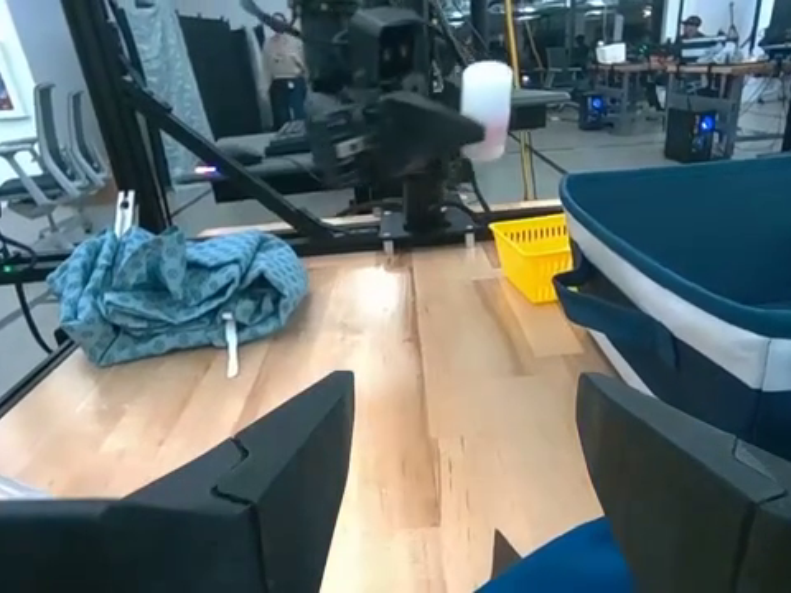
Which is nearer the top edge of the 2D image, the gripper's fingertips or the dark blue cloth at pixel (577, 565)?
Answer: the gripper's fingertips
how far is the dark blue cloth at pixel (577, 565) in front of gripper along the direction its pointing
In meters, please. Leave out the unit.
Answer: 0.014
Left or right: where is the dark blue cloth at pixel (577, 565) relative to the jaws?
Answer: right
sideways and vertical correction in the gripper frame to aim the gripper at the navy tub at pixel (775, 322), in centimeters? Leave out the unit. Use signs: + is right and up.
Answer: 12.6, -2.5
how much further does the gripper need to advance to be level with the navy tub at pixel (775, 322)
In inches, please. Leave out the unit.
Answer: 3.7
